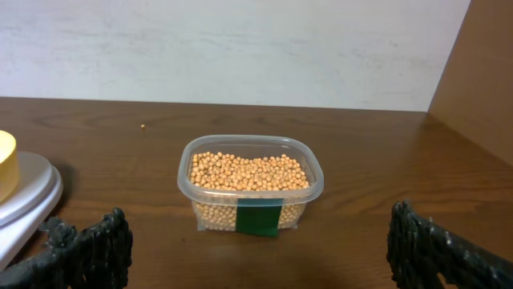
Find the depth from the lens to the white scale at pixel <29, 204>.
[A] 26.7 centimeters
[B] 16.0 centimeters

[A]

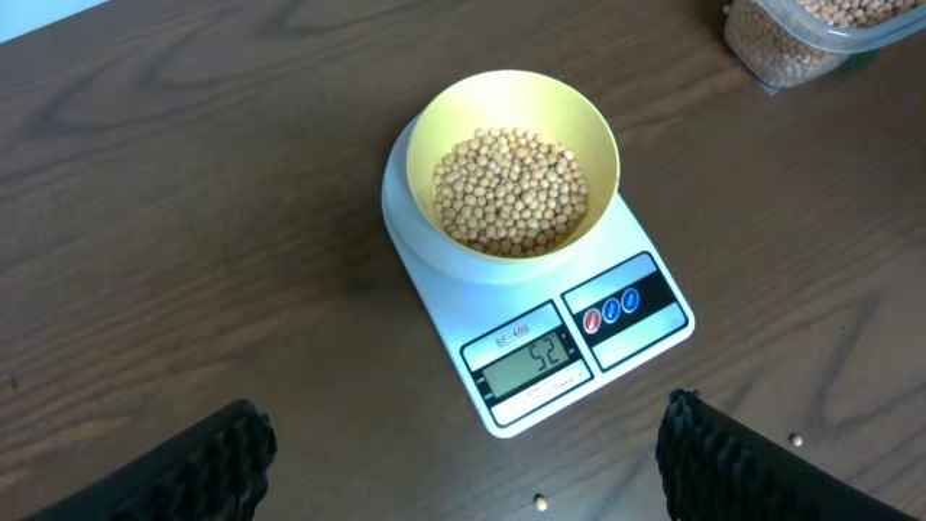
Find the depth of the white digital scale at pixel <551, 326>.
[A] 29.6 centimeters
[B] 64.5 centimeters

[A]

